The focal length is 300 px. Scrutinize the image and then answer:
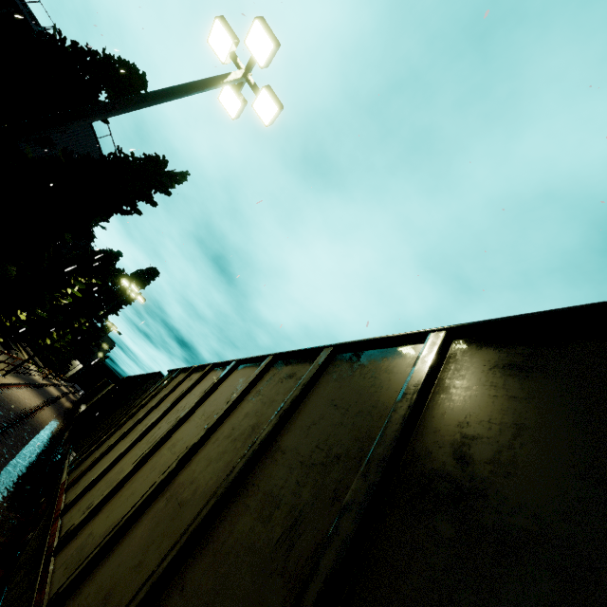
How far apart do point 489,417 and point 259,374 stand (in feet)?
8.76

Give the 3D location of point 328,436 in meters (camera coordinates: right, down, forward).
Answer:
(0.17, 0.88, 2.00)

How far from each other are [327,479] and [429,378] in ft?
2.67

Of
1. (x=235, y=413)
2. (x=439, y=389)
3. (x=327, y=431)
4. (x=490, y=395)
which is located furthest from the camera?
(x=235, y=413)

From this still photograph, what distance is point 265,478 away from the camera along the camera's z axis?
2061mm

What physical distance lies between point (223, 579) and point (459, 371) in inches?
66.9

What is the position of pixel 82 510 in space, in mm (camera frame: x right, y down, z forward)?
(-2783, 2605, 3814)

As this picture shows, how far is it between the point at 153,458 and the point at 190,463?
112cm

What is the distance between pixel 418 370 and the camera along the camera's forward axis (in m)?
1.85

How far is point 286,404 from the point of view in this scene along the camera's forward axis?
100 inches

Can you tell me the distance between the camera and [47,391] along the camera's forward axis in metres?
32.5

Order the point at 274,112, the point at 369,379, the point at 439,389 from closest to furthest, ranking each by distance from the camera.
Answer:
1. the point at 439,389
2. the point at 369,379
3. the point at 274,112

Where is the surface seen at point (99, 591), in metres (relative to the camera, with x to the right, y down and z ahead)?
(-1.48, 2.08, 2.19)

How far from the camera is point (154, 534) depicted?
2.35 metres

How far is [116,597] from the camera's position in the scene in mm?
2020

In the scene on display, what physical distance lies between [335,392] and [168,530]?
1615 millimetres

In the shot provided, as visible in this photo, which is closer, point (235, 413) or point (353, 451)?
point (353, 451)

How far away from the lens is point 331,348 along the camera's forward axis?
115 inches

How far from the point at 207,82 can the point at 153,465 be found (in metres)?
7.70

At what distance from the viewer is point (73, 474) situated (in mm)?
5746

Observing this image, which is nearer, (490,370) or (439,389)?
(490,370)

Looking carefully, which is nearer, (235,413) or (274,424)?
(274,424)

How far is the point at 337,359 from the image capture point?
9.27ft
